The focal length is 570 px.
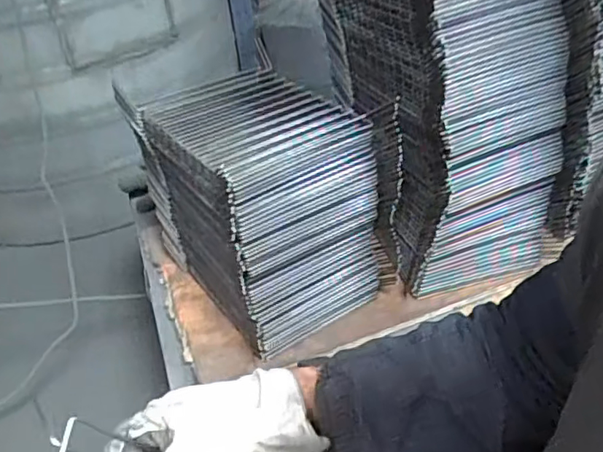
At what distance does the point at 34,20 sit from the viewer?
1345mm

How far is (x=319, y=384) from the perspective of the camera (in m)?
0.462

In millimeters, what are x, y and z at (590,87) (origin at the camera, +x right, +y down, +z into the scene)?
(364, -175, 713)

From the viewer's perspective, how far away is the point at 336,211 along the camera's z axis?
65.9 centimetres

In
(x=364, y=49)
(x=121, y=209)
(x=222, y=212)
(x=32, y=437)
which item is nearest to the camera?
(x=222, y=212)

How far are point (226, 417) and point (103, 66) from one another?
4.085 ft

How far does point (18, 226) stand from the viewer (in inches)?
64.87

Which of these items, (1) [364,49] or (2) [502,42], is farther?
(1) [364,49]

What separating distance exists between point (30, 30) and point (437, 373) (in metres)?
1.284

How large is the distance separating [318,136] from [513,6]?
28.2 cm

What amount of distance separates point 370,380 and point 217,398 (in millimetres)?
124

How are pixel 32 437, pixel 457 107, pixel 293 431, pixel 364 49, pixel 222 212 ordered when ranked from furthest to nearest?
pixel 32 437 > pixel 364 49 > pixel 457 107 > pixel 222 212 > pixel 293 431

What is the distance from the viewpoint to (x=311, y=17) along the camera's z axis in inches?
71.99

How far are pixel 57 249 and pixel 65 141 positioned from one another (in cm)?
34.5

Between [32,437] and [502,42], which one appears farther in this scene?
[32,437]

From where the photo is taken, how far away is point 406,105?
0.719 metres

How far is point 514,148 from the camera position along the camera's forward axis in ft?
2.361

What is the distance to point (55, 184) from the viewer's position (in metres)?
1.588

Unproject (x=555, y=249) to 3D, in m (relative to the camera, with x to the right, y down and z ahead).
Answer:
(0.361, 0.034, 0.807)

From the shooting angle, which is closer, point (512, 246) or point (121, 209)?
point (512, 246)

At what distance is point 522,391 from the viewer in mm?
456

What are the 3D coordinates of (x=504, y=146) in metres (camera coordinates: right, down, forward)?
(0.255, -0.100, 0.712)

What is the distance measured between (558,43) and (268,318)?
0.489 metres
